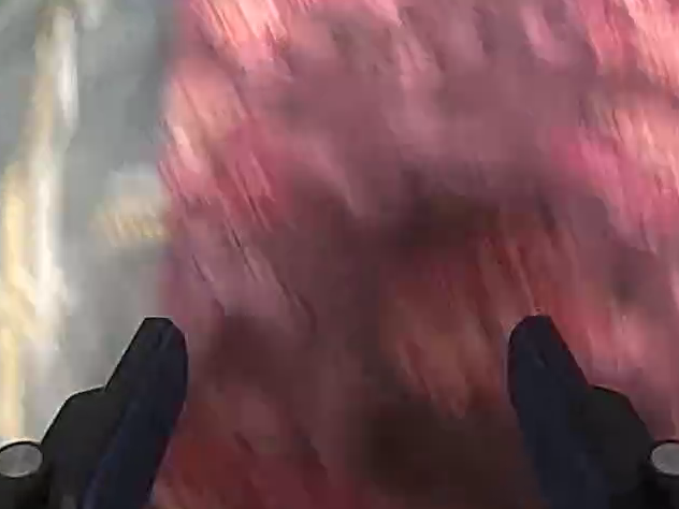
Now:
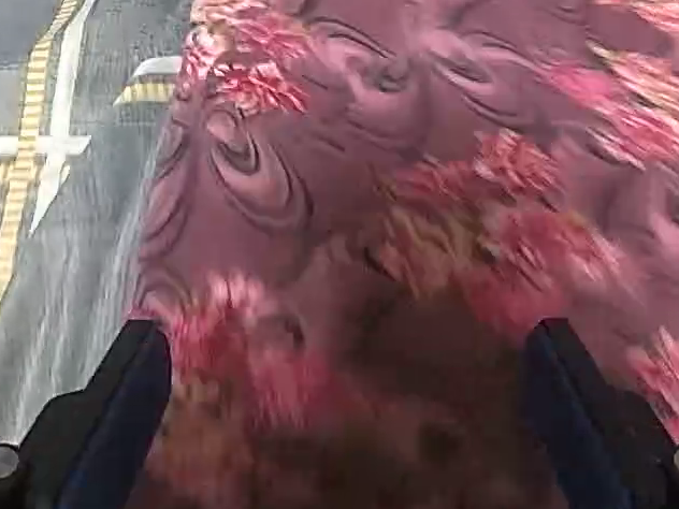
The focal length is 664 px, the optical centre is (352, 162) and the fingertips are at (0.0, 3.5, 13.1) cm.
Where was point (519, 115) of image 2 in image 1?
[520, 190]
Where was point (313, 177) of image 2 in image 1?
[312, 292]
